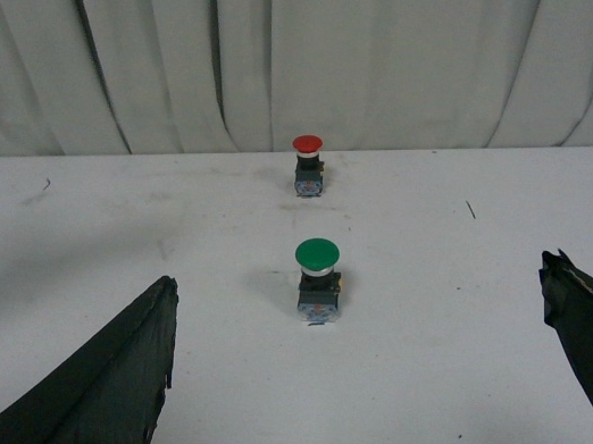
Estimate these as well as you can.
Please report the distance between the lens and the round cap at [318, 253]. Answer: 396 mm
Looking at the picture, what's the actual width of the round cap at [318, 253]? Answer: 38 mm
